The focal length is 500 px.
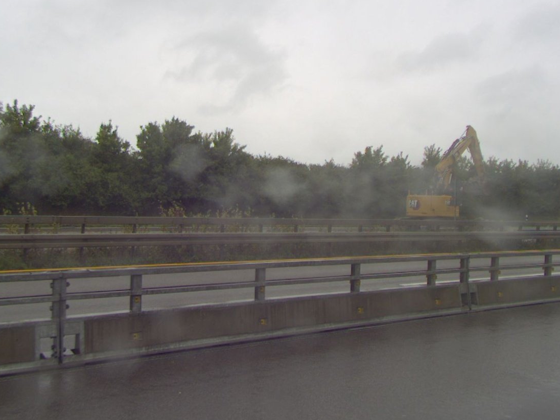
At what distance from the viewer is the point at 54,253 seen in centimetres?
1134

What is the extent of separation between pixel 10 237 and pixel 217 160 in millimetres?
33104

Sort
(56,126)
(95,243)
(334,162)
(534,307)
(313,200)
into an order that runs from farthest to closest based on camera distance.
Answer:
(334,162)
(313,200)
(56,126)
(95,243)
(534,307)

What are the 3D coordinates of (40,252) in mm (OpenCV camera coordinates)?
(-5814, 987, 11635)

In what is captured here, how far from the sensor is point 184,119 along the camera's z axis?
41287 mm

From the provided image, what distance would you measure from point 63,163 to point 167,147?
8258 mm

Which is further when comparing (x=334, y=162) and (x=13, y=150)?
(x=334, y=162)

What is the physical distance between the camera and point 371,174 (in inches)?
2183

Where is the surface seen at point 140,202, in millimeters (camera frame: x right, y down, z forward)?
(-10582, -593, 37292)

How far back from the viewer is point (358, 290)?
665 cm

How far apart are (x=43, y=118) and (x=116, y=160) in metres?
6.02

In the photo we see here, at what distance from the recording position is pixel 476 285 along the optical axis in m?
8.17

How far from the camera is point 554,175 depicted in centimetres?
7268

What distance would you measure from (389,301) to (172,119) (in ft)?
115

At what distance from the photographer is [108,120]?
124 feet

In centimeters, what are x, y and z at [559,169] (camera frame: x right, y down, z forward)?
(3720, -528, 7277)

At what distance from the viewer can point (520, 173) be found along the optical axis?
6947cm

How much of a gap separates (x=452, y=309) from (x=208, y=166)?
35.4m

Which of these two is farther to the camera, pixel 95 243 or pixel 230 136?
pixel 230 136

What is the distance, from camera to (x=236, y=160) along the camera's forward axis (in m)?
44.4

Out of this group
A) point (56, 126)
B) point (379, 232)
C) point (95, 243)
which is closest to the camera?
point (95, 243)

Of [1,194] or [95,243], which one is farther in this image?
[1,194]

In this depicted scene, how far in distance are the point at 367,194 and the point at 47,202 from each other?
31439 mm
